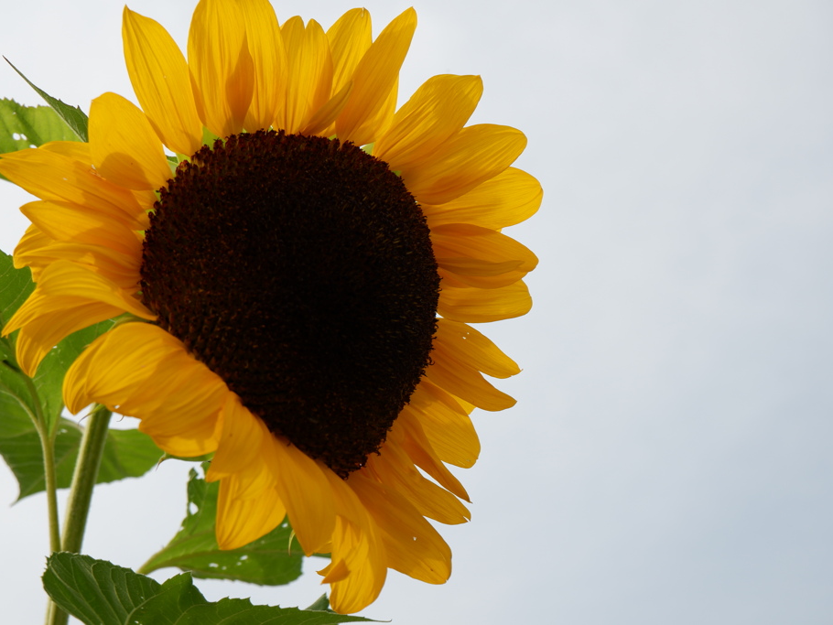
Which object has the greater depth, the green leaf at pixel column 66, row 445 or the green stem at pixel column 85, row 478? The green leaf
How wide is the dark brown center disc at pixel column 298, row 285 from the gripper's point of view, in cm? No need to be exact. About 11 centimetres
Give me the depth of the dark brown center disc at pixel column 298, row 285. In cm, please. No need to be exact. About 39 centimetres
